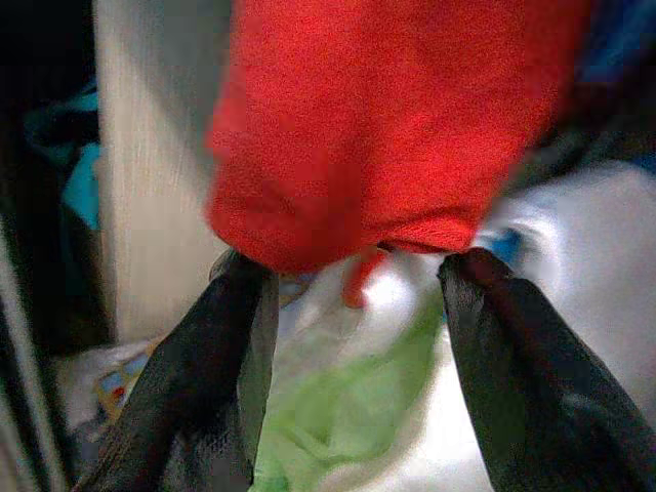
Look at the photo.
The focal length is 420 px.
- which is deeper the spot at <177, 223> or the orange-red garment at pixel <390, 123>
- That's the spot at <177, 223>.
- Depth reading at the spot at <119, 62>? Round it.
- 14 in, roughly.
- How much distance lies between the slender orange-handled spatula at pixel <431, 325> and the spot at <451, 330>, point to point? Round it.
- The camera can't see the slender orange-handled spatula from here.
